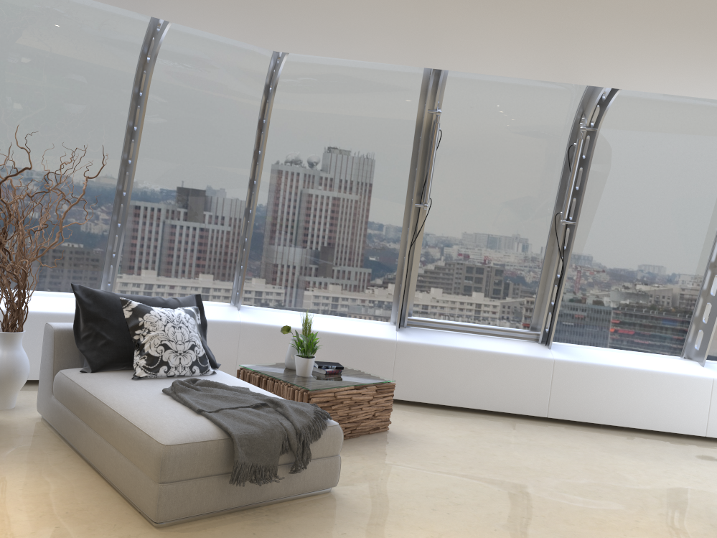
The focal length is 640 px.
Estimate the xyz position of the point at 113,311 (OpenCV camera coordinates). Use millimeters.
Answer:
(-1701, 294, 4412)

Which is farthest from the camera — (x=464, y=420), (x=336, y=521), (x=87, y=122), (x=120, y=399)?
(x=464, y=420)

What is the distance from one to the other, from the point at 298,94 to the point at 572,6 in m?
3.12

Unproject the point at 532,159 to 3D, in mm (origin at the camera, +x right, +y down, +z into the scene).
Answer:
(1675, -1052, 6138)

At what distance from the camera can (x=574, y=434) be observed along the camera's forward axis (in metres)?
5.88

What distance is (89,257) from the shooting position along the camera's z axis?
5.90 metres

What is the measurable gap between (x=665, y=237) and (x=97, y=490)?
5.49 metres

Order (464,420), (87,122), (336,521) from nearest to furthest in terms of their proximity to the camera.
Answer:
(336,521), (87,122), (464,420)

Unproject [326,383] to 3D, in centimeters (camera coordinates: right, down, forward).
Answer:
(-24, 87, 483)

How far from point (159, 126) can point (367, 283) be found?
2524 millimetres

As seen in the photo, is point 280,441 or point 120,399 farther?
point 120,399

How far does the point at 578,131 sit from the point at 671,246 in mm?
1539

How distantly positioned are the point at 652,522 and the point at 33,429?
4.05m

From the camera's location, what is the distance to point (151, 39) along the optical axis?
5.31m

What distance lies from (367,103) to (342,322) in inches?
85.6

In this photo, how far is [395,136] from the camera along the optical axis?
6.15 metres

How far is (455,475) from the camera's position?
4349mm

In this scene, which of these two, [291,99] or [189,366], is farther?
[291,99]

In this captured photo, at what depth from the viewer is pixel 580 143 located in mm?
5772

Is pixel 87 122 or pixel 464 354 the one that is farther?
pixel 464 354

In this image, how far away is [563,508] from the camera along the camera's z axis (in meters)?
3.98

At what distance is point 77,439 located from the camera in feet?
12.8

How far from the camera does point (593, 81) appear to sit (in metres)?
4.73
